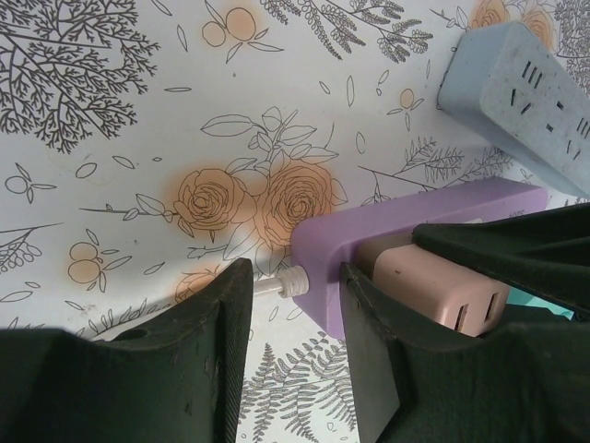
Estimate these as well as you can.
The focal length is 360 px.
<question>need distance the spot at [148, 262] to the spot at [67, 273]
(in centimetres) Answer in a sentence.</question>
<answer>A straight line from the spot at [148, 262] to the spot at [67, 273] would be 2.8 cm long.</answer>
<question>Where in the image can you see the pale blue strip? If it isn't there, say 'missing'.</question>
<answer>[516, 83]</answer>
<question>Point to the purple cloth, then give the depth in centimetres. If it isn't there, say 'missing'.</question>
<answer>missing</answer>
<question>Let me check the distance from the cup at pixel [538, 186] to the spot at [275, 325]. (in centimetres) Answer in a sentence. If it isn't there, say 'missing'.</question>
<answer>missing</answer>
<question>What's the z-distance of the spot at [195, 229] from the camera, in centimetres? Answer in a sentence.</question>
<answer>The distance from the camera to the spot at [195, 229] comes out to 14.8 cm.</answer>
